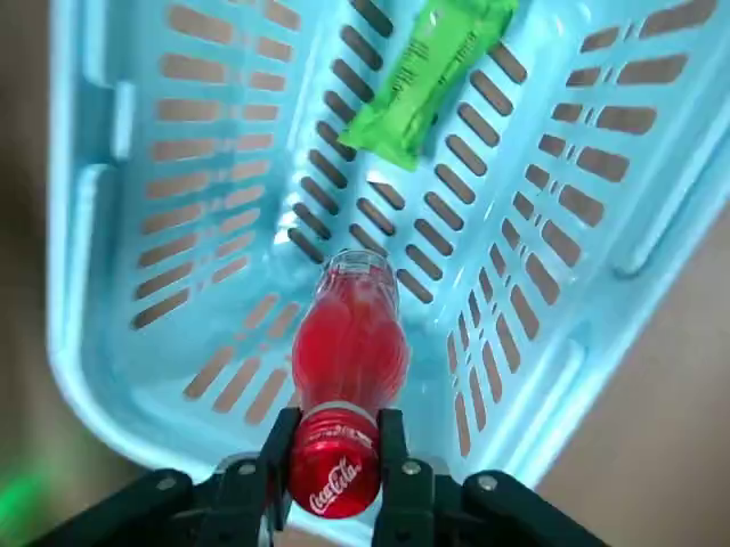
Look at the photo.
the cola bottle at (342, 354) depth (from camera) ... 6 inches
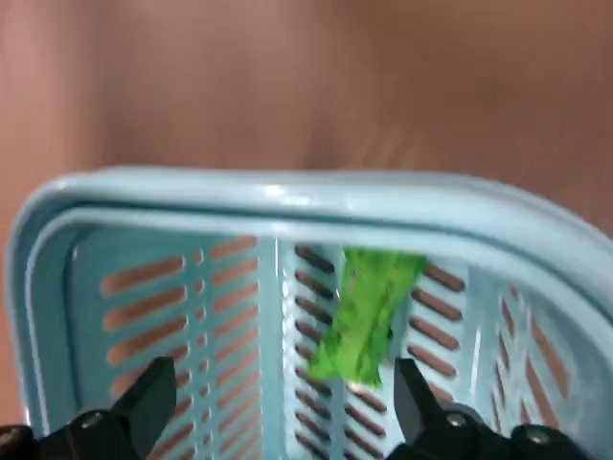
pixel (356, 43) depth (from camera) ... 10 inches
